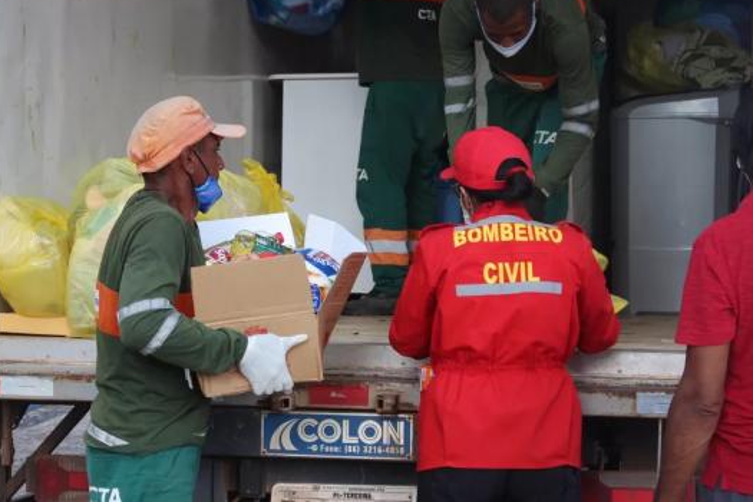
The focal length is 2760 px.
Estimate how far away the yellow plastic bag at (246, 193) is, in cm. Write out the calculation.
Opposite edges: (201, 214), (303, 244)
True size ≈ 35.5 cm
Size in the image = sqrt((303 - 201)^2 + (244 - 214)^2) = 106 px
Distance from the camera = focal length * true size / size in the image = 2760 * 35.5 / 106 = 924.3 cm
